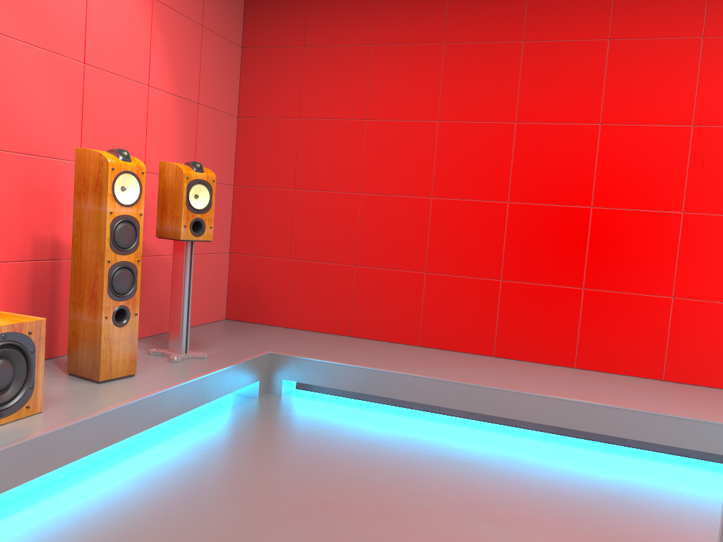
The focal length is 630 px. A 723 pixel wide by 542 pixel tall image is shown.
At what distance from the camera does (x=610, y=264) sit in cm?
379

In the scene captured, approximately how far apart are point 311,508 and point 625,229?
255 cm

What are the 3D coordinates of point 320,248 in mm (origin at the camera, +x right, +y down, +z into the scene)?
(-287, -157, 4422)

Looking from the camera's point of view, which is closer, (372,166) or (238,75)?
(372,166)

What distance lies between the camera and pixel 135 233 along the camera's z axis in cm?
287

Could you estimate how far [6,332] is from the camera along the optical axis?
2181mm

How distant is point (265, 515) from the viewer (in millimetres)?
2209

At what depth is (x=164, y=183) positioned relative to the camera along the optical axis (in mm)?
3322

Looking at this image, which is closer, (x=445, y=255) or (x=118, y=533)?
(x=118, y=533)

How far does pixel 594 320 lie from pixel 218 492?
252 centimetres

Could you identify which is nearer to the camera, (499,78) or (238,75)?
(499,78)

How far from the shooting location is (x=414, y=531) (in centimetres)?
217

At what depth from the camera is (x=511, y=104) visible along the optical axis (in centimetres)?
394

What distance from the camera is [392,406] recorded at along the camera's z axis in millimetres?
3655

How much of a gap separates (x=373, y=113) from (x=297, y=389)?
1.90m

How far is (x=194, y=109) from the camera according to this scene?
13.4 feet

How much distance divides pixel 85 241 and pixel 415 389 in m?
1.82

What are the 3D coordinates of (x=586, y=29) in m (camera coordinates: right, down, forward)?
(1.35, -1.45, 3.77)

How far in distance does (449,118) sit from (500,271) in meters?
1.05

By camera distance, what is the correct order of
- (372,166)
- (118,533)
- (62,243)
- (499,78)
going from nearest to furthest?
(118,533) < (62,243) < (499,78) < (372,166)

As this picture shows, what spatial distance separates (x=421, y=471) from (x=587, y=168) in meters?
2.16

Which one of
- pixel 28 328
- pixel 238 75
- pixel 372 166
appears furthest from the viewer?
pixel 238 75

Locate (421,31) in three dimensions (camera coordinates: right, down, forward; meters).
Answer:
(0.40, -1.57, 4.11)
